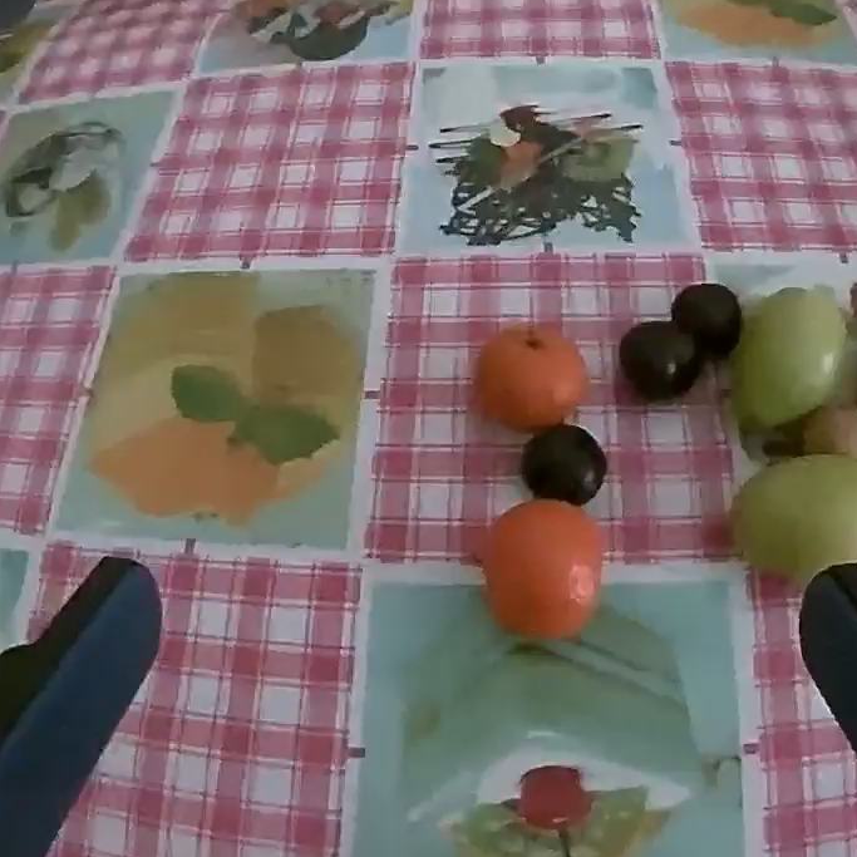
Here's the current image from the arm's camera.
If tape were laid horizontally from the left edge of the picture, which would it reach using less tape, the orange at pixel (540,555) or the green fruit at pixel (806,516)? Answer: the orange
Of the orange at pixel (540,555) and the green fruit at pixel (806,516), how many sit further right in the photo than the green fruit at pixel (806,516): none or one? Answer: none
